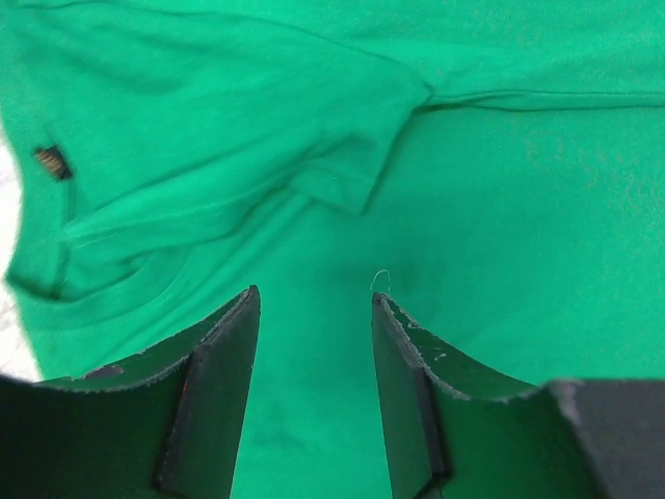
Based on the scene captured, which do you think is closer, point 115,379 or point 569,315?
point 115,379

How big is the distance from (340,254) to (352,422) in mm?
99

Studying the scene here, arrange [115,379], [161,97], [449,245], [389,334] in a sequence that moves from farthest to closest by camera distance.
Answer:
[449,245], [161,97], [389,334], [115,379]

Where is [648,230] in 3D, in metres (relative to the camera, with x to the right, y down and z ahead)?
(0.189, -0.013, 0.238)

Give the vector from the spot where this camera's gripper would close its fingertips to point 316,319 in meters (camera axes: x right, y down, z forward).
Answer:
(-0.002, 0.020, 0.080)

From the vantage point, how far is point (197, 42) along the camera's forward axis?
20.0cm

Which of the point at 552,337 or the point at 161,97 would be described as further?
the point at 552,337

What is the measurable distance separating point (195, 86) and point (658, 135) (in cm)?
25.9

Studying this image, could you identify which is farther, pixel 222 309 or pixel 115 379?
pixel 222 309

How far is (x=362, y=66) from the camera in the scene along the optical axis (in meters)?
0.206

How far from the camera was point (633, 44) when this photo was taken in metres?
0.221

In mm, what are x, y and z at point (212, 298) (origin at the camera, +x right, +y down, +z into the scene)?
(-65, 26, 222)

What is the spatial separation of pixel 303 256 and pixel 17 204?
6.07 inches

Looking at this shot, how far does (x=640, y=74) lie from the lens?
0.223 meters

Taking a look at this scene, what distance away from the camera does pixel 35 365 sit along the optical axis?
0.222 metres

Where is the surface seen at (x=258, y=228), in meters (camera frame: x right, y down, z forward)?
(-0.039, -0.013, 0.218)

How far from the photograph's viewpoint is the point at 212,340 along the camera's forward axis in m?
0.096

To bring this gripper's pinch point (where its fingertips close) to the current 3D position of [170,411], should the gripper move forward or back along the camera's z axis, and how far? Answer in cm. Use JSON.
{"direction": "back", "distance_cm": 7.9}

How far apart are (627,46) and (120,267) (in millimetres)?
301

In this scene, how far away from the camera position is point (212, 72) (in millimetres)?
204

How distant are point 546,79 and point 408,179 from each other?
9.2 cm

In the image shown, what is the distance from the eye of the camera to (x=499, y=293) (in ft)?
0.772

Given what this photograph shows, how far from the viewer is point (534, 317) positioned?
9.40 inches

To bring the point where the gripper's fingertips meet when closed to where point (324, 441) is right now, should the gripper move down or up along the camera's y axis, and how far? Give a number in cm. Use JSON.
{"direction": "down", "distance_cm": 9.3}

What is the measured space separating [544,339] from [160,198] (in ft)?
0.744

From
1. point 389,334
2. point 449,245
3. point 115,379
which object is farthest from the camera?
point 449,245

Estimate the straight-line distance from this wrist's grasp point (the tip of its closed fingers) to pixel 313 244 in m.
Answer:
0.078
